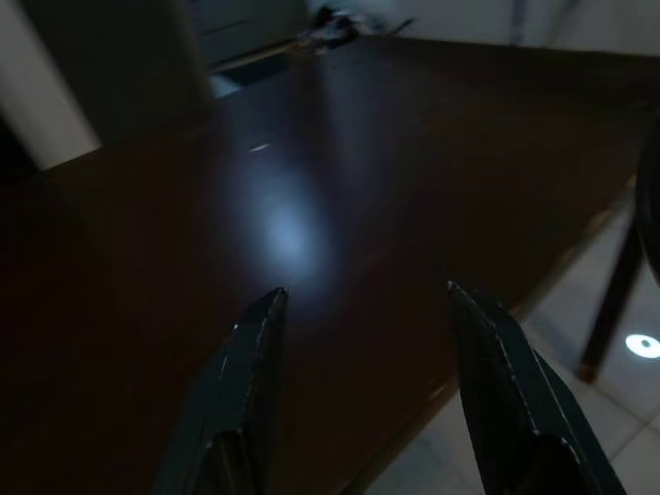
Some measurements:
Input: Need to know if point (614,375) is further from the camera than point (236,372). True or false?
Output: true
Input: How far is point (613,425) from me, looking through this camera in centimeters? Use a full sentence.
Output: The depth at point (613,425) is 80.4 cm.
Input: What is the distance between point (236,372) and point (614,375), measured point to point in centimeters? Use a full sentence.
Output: Measured in 3D, the distance from point (236,372) to point (614,375) is 103.0 cm.
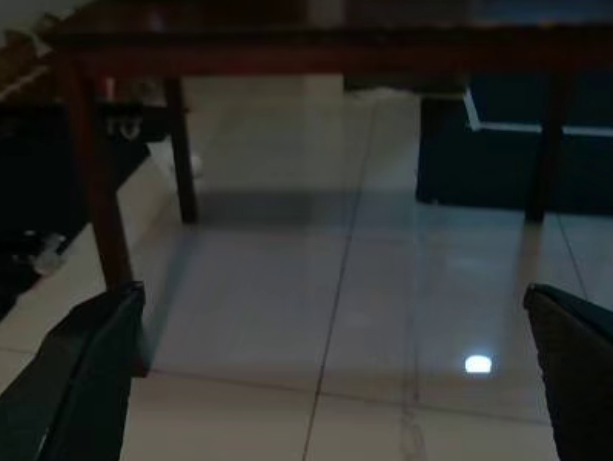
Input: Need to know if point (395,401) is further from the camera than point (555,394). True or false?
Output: true
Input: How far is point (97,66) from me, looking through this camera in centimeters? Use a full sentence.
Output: The depth at point (97,66) is 82.7 cm.
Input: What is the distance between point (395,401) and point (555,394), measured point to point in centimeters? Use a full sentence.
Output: Measured in 3D, the distance from point (395,401) to point (555,394) is 99.9 cm.
